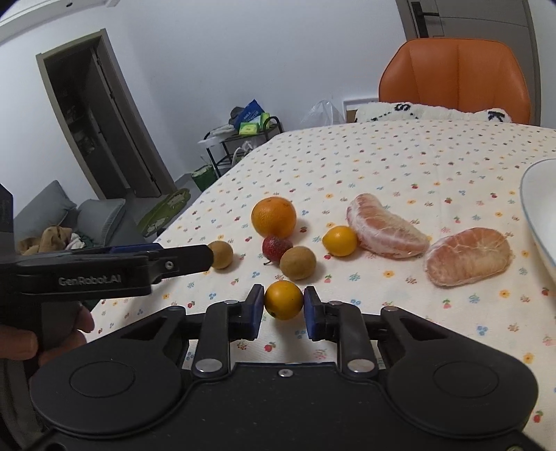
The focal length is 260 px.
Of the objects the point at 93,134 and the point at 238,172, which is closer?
the point at 238,172

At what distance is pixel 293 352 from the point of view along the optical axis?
14.9 cm

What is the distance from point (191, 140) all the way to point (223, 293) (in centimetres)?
244.7

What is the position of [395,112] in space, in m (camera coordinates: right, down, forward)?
(0.301, -0.322, 0.618)

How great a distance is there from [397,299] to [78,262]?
0.613 ft

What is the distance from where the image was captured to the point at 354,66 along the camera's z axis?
134.3cm

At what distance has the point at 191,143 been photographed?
2.326 metres

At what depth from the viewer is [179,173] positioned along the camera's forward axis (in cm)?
262.9

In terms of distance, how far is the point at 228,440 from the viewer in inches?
1.36

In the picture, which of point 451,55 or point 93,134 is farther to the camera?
point 93,134

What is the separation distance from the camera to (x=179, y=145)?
2414 mm

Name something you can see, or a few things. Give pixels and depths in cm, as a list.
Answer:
- bench (400, 156): 30.1 cm
- long wedge (386, 226): 18.4 cm
- rounder chunk (468, 257): 14.1 cm

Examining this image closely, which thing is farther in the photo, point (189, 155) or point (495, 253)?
point (189, 155)

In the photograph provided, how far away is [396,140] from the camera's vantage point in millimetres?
346

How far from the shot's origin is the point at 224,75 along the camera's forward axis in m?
1.719

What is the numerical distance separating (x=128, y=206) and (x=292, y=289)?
341.2 centimetres

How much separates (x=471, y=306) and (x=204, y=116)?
92.66 inches

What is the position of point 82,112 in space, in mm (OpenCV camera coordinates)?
(-2739, -1572, 2419)
